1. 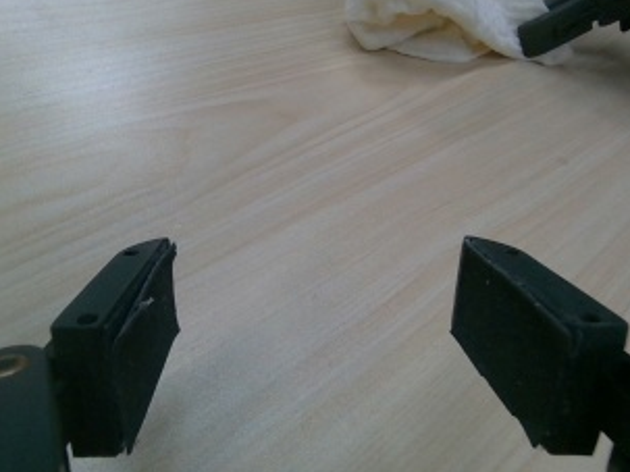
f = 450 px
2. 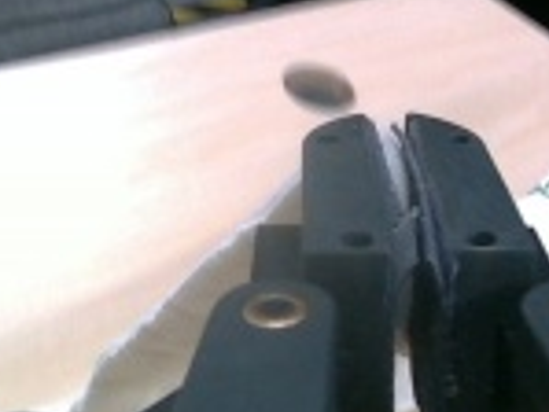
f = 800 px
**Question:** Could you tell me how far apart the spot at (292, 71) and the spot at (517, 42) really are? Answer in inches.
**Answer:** roughly 8.5 inches

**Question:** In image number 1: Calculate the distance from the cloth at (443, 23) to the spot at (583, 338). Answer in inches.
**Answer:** They're about 10.5 inches apart.

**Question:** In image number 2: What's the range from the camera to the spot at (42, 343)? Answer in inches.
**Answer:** I'd say 13.5 inches.

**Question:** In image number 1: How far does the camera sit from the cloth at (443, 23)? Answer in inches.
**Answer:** 11.3 inches from the camera.

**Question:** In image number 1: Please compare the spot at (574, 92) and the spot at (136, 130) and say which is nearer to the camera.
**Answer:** The spot at (136, 130), by the look of it.

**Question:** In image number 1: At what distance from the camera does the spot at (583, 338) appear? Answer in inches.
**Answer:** Around 2.7 inches.

